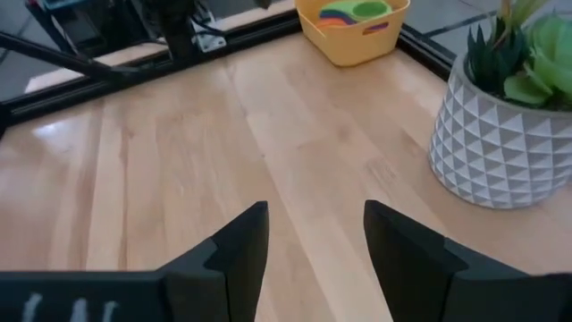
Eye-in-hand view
fingers to the yellow basket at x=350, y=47 how far
Use centimetres. A rough figure will do.

42 cm, roughly.

